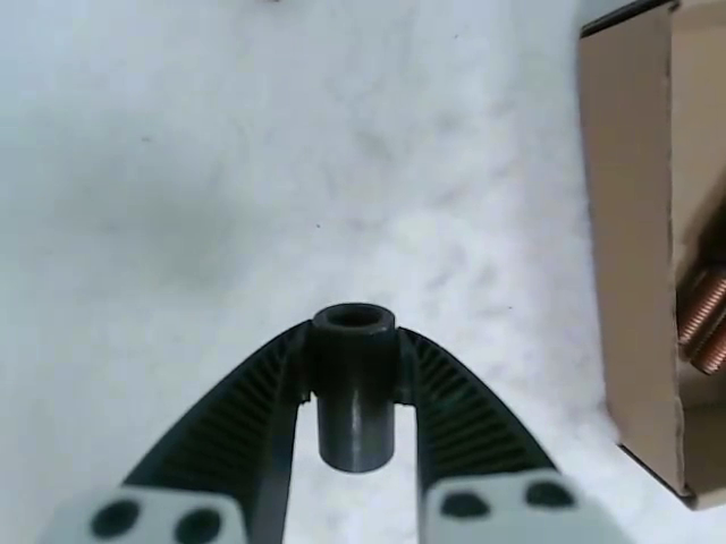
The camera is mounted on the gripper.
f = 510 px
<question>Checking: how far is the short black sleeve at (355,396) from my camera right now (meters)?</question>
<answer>0.121 m</answer>
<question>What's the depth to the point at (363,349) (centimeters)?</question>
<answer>11.8 cm</answer>
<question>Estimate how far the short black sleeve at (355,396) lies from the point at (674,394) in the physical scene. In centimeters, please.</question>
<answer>10.5 cm</answer>
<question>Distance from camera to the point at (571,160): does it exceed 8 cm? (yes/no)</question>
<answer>yes</answer>
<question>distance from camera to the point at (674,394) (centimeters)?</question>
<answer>15.9 cm</answer>
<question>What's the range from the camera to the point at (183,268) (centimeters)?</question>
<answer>16.4 cm</answer>
